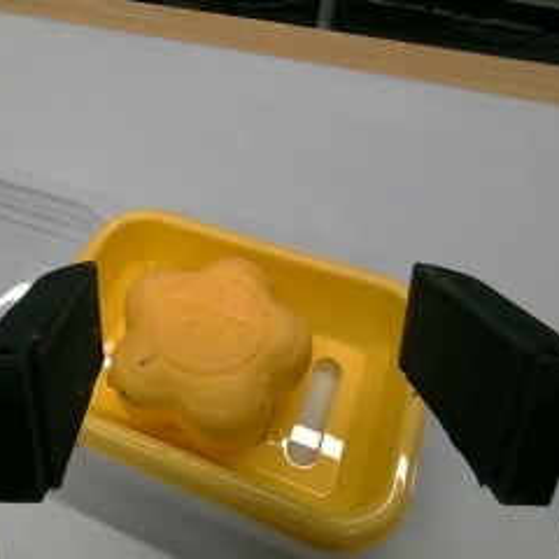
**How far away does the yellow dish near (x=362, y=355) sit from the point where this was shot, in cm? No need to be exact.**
About 19 cm from the camera.

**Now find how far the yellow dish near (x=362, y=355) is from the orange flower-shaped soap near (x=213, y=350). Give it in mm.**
68 mm or so.

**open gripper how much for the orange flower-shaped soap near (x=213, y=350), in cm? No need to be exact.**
I'd estimate 6 cm.

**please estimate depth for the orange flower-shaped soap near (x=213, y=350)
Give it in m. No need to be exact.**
I'd estimate 0.15 m.

